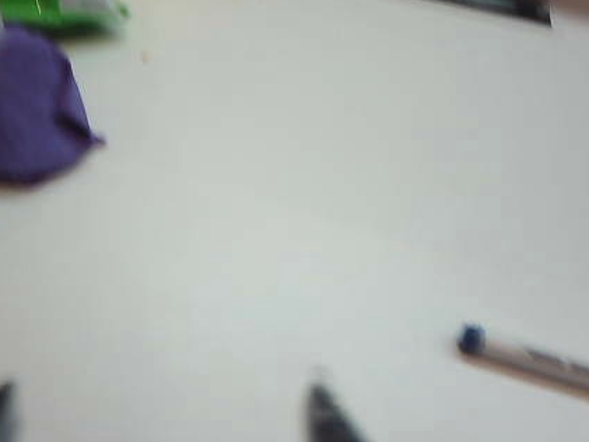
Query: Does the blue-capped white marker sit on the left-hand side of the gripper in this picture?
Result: no
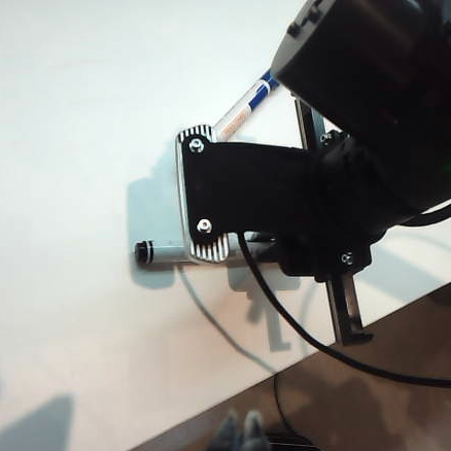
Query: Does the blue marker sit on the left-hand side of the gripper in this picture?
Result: yes
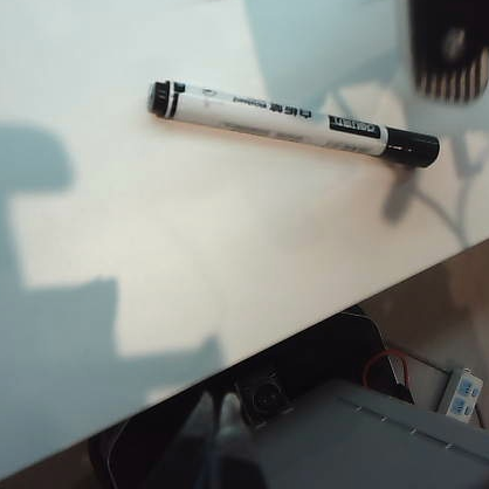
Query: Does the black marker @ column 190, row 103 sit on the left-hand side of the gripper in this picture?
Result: yes
